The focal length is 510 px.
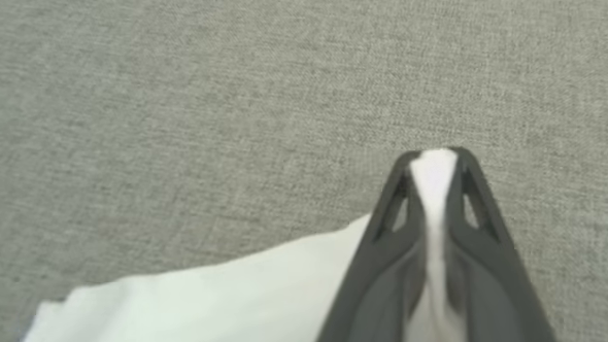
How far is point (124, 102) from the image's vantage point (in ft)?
0.528

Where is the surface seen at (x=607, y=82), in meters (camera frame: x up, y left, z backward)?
(0.026, -0.090, -0.136)

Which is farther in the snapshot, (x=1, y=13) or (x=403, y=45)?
(x=1, y=13)

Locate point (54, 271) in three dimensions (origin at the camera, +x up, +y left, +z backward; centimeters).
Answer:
(-2.4, 6.0, -14.1)

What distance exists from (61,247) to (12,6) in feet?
0.328

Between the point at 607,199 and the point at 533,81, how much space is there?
41 millimetres

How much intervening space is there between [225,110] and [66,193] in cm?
4.6

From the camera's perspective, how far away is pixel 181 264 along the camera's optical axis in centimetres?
13.4

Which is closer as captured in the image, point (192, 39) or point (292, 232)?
point (292, 232)

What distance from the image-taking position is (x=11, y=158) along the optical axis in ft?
0.522

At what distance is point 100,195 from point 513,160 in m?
0.110

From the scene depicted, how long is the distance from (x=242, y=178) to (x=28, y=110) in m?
0.072

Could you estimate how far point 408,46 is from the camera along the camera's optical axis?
15.5 cm

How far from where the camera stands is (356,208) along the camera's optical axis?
0.131 meters

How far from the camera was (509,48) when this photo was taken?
0.486 feet

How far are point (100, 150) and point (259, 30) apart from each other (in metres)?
0.059

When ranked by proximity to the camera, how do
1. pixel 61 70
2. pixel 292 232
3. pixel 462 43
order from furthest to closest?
pixel 61 70, pixel 462 43, pixel 292 232

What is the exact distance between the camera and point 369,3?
167 millimetres

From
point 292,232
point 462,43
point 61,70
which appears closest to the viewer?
point 292,232

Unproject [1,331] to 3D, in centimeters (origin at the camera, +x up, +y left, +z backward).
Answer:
(-3.7, 6.9, -13.7)

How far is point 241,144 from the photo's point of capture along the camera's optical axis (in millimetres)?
147

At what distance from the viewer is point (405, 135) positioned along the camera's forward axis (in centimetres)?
13.9
